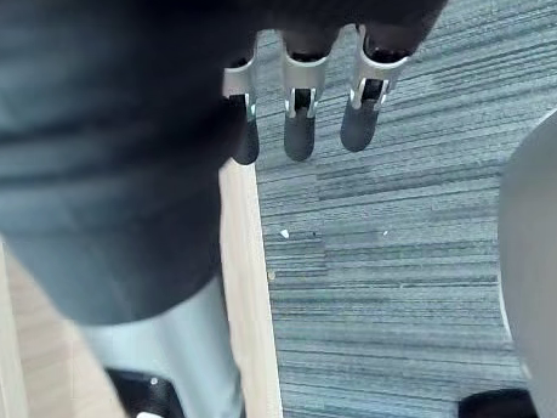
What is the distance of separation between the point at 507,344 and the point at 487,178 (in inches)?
9.54

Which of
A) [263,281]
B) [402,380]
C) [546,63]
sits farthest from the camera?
[263,281]

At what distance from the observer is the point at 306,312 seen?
66.5 centimetres

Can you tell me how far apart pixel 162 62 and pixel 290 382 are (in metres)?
0.726

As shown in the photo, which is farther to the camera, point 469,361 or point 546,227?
point 469,361

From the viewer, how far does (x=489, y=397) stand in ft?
1.795

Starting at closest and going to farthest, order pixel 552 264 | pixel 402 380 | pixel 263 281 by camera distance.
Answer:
pixel 552 264 < pixel 402 380 < pixel 263 281

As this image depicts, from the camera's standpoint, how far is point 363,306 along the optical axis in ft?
2.038

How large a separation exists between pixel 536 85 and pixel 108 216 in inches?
24.31

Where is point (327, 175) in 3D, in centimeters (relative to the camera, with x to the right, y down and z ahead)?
(8.1, -5.6, 64.0)

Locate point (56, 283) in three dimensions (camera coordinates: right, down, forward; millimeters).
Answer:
(-32, 11, 50)

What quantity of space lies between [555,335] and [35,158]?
0.157 metres

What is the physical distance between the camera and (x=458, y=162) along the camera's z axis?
1.835 feet

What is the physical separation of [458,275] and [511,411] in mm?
204

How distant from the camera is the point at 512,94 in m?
0.531

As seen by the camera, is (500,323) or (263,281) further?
(263,281)

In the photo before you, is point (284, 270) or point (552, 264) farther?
point (284, 270)

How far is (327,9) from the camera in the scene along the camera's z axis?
0.067 m

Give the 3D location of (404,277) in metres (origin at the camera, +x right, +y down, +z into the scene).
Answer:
(0.200, 0.110, 0.594)

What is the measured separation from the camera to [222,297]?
0.066 m

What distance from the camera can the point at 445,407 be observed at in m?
0.574

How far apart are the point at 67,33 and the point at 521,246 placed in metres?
0.148

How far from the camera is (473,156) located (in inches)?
21.73
